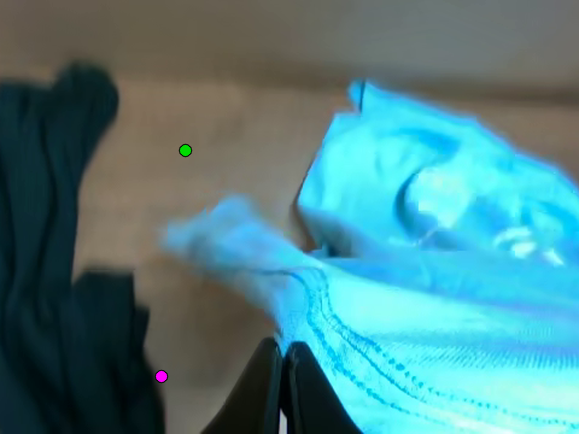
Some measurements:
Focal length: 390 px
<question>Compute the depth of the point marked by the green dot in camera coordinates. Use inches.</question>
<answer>18.8 inches</answer>
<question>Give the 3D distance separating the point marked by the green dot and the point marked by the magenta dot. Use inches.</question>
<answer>10.3 inches</answer>
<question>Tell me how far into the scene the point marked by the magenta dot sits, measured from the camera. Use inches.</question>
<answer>16.5 inches</answer>
